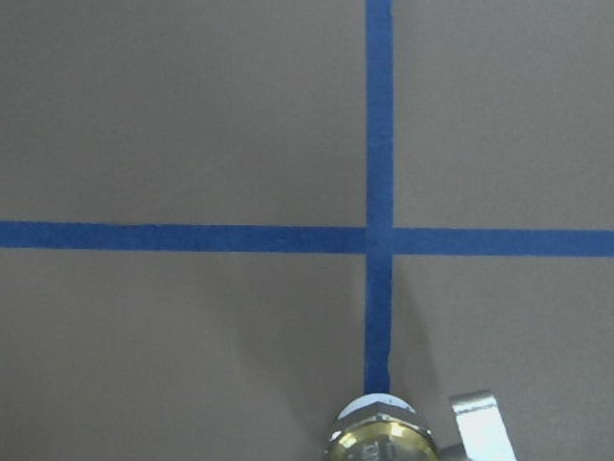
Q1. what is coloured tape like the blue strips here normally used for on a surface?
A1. marking out lines or areas

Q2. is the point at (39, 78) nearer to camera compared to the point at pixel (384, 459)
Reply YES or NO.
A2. NO.

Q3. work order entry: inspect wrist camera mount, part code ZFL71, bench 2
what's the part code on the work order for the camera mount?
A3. the part code is ZFL71.

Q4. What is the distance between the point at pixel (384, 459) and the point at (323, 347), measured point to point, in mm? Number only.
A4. 62

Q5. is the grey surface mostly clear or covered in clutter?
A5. mostly clear

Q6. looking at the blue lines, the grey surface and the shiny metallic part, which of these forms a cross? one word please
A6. lines

